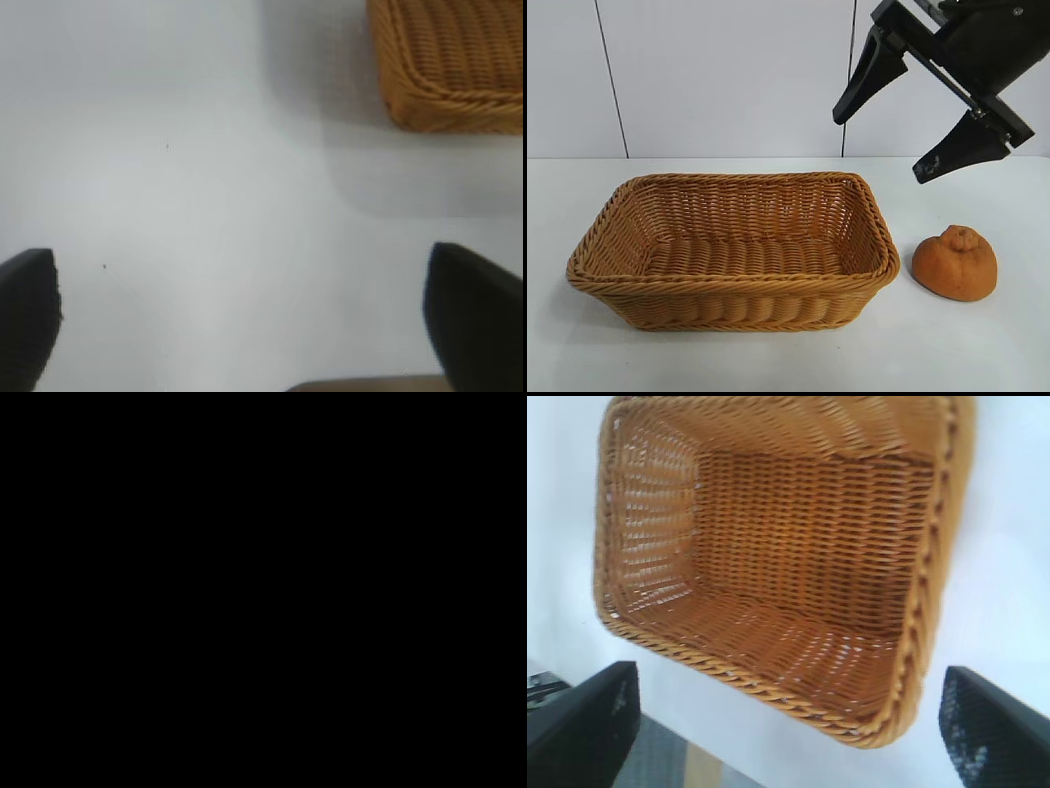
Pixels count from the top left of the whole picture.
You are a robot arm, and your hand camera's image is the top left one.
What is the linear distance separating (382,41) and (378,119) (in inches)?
2.94

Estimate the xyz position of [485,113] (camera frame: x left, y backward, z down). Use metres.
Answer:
(-0.138, -0.335, -0.051)

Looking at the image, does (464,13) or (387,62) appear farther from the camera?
(464,13)

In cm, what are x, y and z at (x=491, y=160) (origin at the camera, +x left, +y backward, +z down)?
(-17.9, -42.5, -2.8)

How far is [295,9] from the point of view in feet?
1.50

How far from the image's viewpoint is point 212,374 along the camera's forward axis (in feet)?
1.11

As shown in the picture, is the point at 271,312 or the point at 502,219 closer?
the point at 271,312

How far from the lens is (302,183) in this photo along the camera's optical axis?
39.6 cm

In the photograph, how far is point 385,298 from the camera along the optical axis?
1.222 feet

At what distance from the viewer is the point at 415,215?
399mm

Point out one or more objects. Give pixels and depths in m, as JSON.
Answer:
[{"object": "basket", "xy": [471, 61], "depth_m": 0.439}]

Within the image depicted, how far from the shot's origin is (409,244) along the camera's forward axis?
390 mm

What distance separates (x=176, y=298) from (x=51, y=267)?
0.24 metres

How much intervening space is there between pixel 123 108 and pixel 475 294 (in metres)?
0.34

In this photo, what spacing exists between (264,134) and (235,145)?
2.5 cm

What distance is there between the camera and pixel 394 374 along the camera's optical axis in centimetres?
35.5

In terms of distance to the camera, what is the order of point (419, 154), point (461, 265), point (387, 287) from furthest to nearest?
point (419, 154), point (387, 287), point (461, 265)

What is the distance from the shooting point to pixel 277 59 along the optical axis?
0.43m
